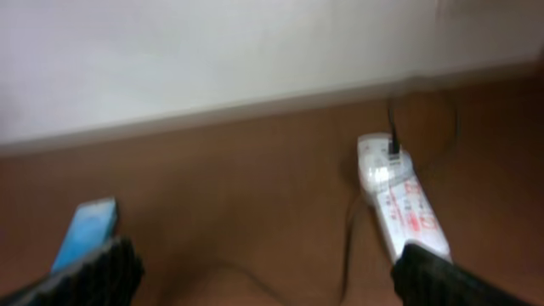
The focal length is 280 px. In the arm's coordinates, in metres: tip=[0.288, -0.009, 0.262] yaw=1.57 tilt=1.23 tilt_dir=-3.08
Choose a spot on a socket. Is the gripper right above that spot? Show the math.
Socket: pixel (388, 174)
Spot straight below the gripper: below the image
Gap right in the image ≈ 0.126 m
Gap up in the image ≈ 0.204 m
Image right, in the arm's axes = (cos(yaw), sin(yaw)) = (cos(1.57), sin(1.57)) = (0.001, 1.000)
Image up, in the arm's axes = (-sin(yaw), cos(yaw)) = (-1.000, 0.001)
Move = gap right × image right + gap up × image up = 0.126 × (0.001, 1.000) + 0.204 × (-1.000, 0.001) = (-0.204, 0.126) m
Goal = tip + move = (0.288, -0.009) + (-0.204, 0.126) = (0.084, 0.117) m
Length of the move = √((-0.204)² + 0.126²) = 0.240 m
Lined up (within 0.02 m)? 0.240 ≥ 0.02, so no
